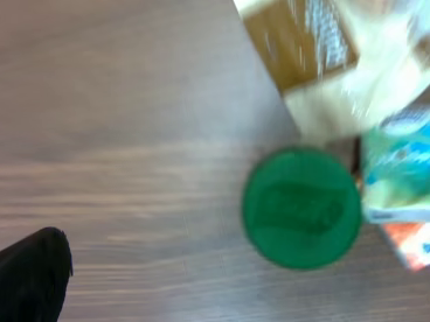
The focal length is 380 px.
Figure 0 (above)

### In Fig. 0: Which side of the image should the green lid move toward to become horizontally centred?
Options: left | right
left

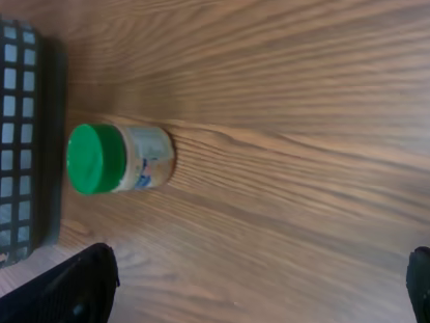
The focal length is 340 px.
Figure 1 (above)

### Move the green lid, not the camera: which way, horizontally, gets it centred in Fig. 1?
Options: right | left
right

